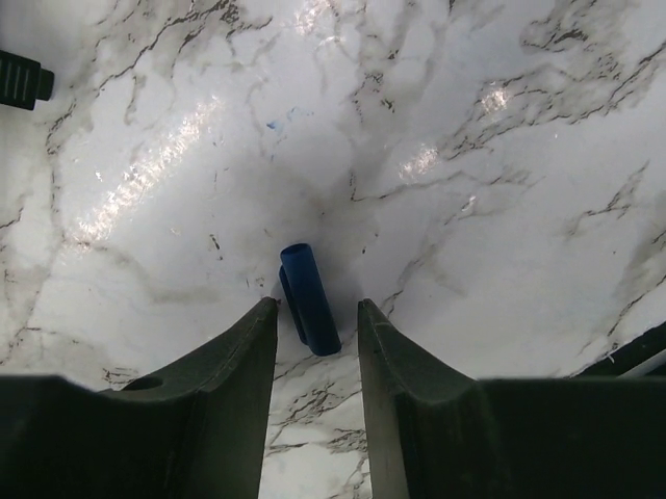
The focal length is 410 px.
the marker cap len = 4.3 centimeters
